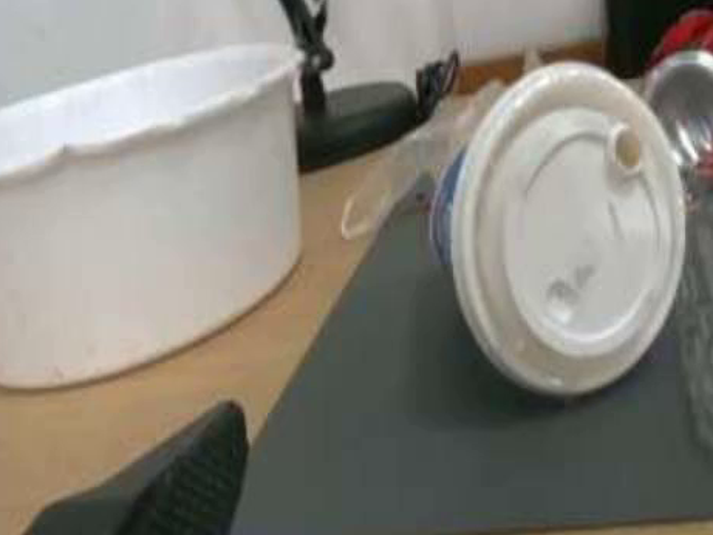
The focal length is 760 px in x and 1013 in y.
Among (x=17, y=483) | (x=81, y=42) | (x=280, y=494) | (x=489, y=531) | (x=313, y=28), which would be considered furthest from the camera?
(x=81, y=42)

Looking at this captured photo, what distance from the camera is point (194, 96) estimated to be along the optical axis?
1.830 feet

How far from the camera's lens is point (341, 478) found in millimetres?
276

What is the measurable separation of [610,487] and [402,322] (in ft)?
0.520

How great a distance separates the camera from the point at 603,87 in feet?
0.852

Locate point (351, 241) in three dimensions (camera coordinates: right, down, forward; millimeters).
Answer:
(-1, -12, 495)

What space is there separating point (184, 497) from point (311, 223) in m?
0.450

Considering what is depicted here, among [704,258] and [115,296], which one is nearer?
[704,258]

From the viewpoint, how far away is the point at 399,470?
271mm

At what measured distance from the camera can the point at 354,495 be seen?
0.875 ft

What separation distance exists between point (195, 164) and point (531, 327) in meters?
0.200

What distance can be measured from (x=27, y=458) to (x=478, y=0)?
551 mm

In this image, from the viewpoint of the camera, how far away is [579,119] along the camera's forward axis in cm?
25.4

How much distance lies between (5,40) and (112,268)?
694mm

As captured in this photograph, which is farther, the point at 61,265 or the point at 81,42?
the point at 81,42

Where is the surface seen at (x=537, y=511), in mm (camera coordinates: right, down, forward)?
(57, 57, 228)

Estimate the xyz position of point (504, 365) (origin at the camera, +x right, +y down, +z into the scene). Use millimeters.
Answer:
(53, 26, 262)

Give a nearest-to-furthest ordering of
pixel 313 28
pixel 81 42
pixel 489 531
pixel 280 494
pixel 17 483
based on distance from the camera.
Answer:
pixel 489 531
pixel 280 494
pixel 17 483
pixel 313 28
pixel 81 42

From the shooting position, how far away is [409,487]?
0.854 ft

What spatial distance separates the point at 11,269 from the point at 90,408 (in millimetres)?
61

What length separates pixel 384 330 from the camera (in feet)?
1.217

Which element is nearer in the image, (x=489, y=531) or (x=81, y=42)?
(x=489, y=531)

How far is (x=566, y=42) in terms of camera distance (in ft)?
2.474
